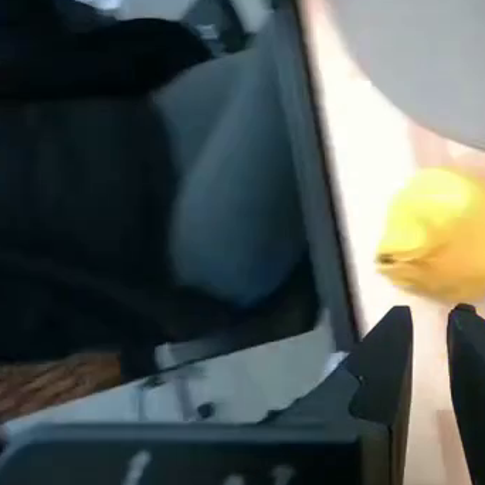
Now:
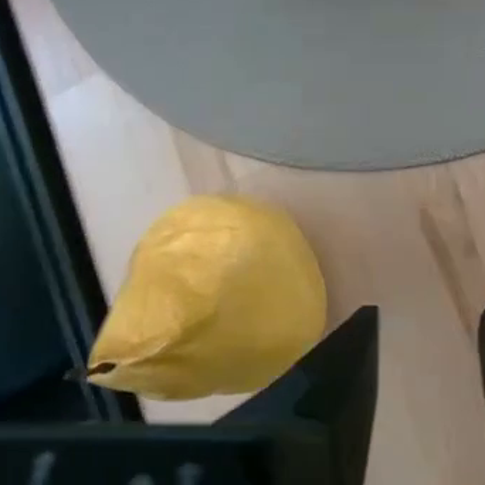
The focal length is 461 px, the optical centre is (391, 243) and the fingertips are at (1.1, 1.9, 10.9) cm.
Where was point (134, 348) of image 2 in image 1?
[407, 252]
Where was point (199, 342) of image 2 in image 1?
[439, 258]
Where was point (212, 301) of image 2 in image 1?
[446, 234]
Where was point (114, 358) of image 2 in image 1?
[395, 256]
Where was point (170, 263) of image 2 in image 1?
[420, 208]
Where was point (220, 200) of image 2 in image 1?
[448, 172]
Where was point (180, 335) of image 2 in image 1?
[429, 251]
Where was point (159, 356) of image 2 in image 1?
[418, 260]
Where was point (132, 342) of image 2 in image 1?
[405, 249]
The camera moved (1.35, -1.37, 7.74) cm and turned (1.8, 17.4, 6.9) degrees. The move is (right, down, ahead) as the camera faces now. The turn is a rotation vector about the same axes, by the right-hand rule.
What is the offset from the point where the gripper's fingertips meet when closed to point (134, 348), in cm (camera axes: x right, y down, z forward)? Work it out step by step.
Match in image 1: (407, 252)
Lens distortion: small
With the camera's turn undone = (407, 252) rotated by (-1.8, -17.4, -6.9) degrees = (266, 274)
Parallax in x = 266 − 134 = 132 px
Pixels from centre = 266 − 391 = -125 px
Depth = (focal length × move right − pixels from centre × move ahead) ÷ parallax = (461 × 1.35 − (-125) × 7.74) ÷ 132 = (622.35 − (-967.5)) ÷ 132 = 1589.85 ÷ 132 = 12.0 cm
Right of the camera = (x − centre x) × depth ÷ focal length = (134 − 391) × 12.0 ÷ 461 = -6.7 cm
Down from the camera = (y − centre y) × depth ÷ focal length = (348 − 243) × 12.0 ÷ 461 = 2.7 cm
Offset = (right, down, depth) − fingertips = (-6.7, 2.7, 12.0) − (1.1, 1.9, 10.9) = (-7.8, 0.8, 1.1) cm
Would closing now pinch that exact spot? no
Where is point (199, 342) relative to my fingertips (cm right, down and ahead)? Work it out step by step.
Match in image 1: (439, 258)
Lens distortion: small
With the camera's turn undone = (439, 258) rotated by (-1.8, -17.4, -6.9) degrees = (300, 276)
Parallax in x = 300 − 199 = 101 px
Pixels from centre = 300 − 391 = -91 px
Depth = (focal length × move right − pixels from centre × move ahead) ÷ parallax = (461 × 1.35 − (-91) × 7.74) ÷ 101 = (622.35 − (-704.34)) ÷ 101 = 1326.69 ÷ 101 = 13.1 cm
Right of the camera = (x − centre x) × depth ÷ focal length = (199 − 391) × 13.1 ÷ 461 = -5.5 cm
Down from the camera = (y − centre y) × depth ÷ focal length = (342 − 243) × 13.1 ÷ 461 = 2.8 cm
Offset = (right, down, depth) − fingertips = (-5.5, 2.8, 13.1) − (1.1, 1.9, 10.9) = (-6.6, 0.9, 2.2) cm
Would closing now pinch that exact spot? no
